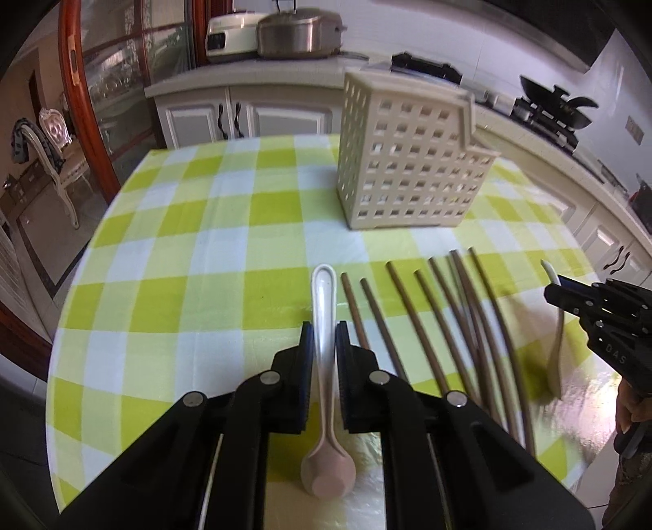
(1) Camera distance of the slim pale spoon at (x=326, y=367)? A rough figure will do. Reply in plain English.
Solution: The slim pale spoon at (x=326, y=367) lies at roughly 0.12 meters from the camera.
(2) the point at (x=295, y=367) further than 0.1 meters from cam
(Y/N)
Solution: N
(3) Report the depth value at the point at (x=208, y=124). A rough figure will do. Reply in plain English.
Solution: The camera sees the point at (x=208, y=124) at a depth of 0.67 meters.
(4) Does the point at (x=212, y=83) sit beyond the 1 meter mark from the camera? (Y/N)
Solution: N
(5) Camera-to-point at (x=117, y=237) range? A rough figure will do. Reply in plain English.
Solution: In camera coordinates, the point at (x=117, y=237) has a depth of 0.23 meters.
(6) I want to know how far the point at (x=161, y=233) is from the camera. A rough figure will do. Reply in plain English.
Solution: In this image, the depth of the point at (x=161, y=233) is roughly 0.24 meters.
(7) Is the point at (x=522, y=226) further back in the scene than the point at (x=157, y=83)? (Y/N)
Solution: N
